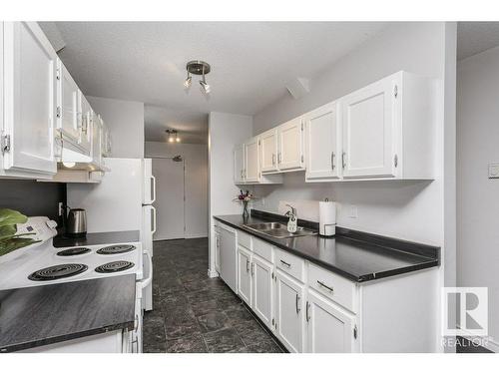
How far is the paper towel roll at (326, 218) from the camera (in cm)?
213.7
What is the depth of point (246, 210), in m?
3.689
